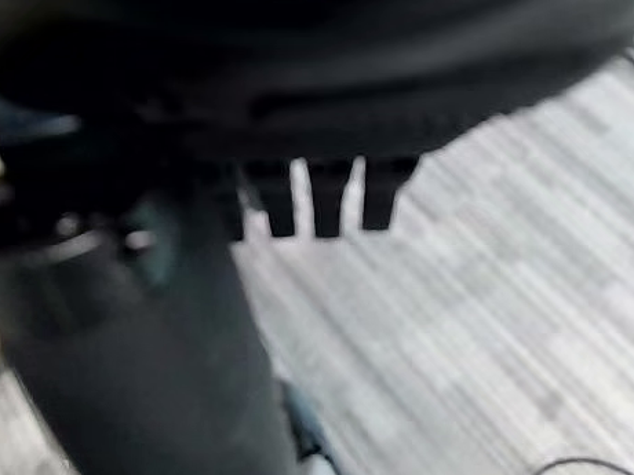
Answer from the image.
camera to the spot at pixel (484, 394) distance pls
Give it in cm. 51.6 centimetres
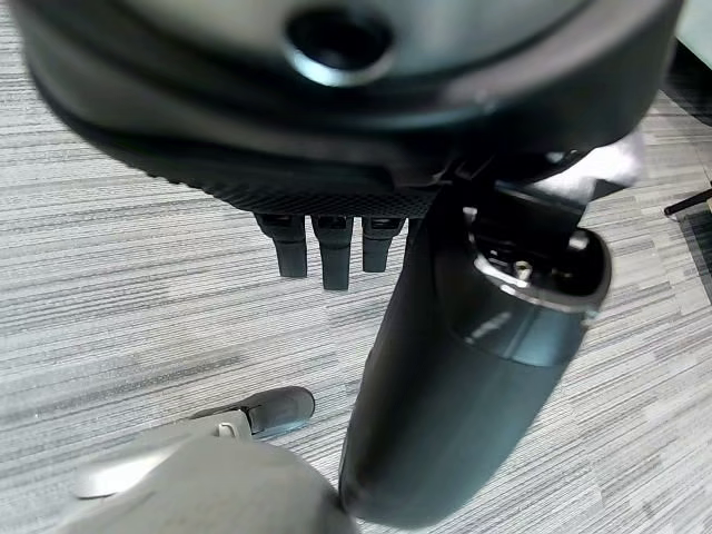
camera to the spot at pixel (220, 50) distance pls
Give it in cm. 4.4 centimetres
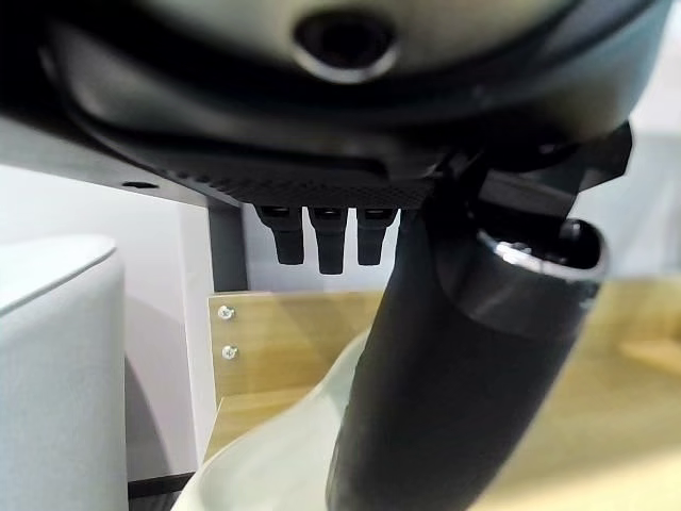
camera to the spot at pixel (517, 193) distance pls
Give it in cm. 6.1 centimetres
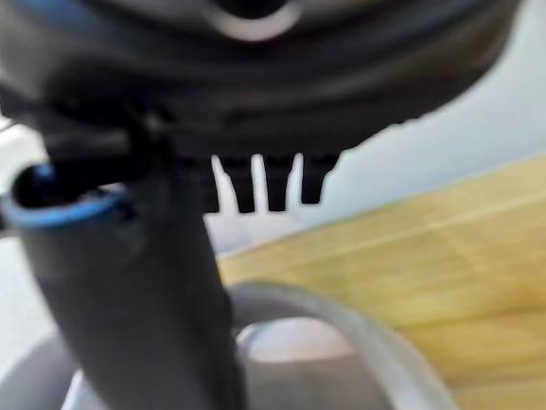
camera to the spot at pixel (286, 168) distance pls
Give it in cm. 11.1 centimetres
